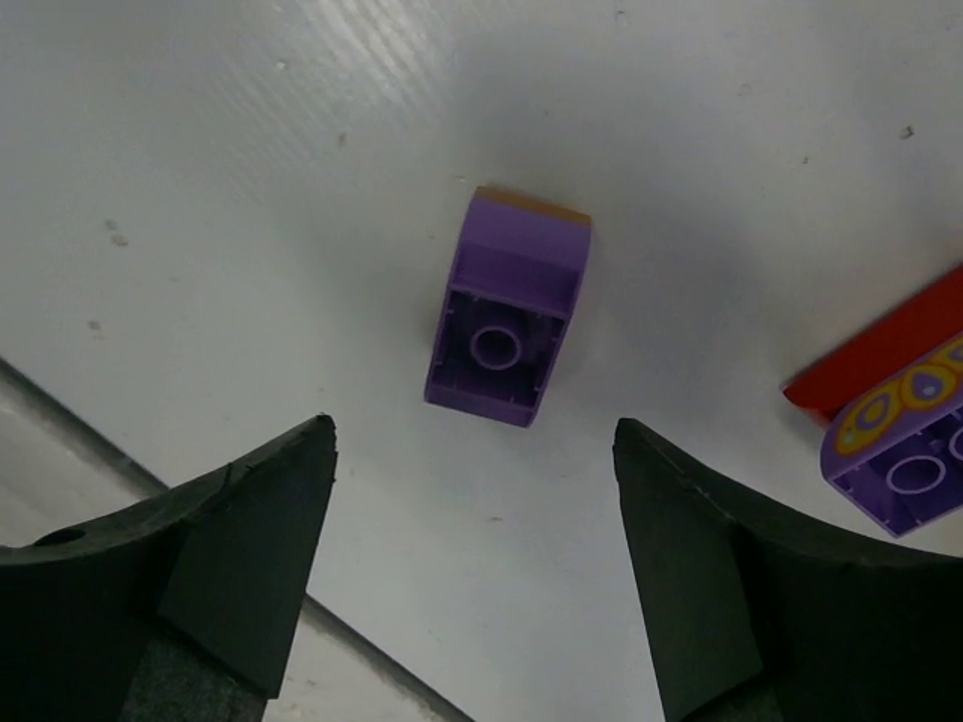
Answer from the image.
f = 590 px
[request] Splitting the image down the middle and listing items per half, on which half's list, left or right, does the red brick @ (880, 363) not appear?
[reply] left
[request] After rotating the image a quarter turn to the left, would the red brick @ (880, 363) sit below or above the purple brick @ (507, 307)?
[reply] above
